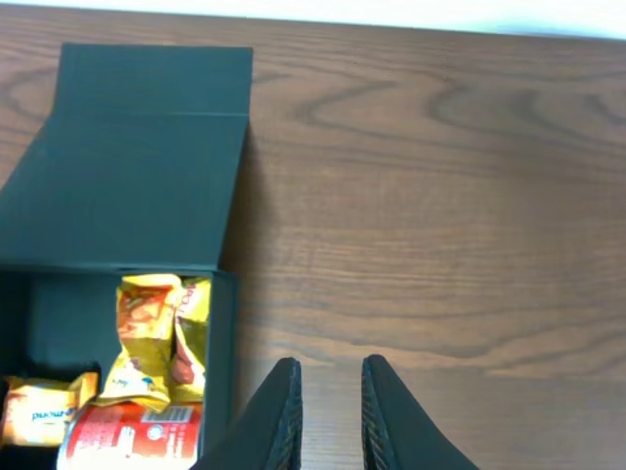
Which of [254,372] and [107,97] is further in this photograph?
[107,97]

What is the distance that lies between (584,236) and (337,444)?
0.308 metres

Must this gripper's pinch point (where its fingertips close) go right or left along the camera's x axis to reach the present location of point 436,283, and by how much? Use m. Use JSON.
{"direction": "right", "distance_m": 0.115}

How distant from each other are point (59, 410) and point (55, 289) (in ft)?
0.361

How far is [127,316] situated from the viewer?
35.7 centimetres

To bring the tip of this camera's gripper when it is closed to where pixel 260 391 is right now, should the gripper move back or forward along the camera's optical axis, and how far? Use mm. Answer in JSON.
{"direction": "back", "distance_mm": 19}

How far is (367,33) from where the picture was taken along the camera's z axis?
1.462ft

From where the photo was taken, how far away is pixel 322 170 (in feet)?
1.381

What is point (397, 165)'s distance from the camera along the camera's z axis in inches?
16.55

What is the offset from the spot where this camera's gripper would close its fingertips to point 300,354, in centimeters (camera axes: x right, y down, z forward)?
(-1.4, 7.6, 29.7)

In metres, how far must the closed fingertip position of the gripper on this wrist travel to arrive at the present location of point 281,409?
0.028

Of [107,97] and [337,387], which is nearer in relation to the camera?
[337,387]

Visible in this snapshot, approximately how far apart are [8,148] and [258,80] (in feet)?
0.856

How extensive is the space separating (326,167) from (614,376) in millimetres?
335

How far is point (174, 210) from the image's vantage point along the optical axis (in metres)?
0.355

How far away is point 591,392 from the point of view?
380 millimetres

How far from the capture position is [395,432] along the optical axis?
0.061 metres

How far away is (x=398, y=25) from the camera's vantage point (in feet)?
1.466

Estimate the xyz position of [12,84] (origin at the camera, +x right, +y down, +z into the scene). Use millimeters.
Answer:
(-311, -156, 443)

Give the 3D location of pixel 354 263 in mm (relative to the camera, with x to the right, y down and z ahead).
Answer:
(40, 27, 405)

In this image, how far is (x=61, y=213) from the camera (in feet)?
1.162

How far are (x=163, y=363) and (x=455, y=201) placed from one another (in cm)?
30.5

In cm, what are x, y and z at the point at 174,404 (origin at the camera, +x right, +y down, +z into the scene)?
(-11.2, 13.7, 34.7)

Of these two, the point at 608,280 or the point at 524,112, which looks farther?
the point at 524,112

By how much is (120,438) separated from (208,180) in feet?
0.700
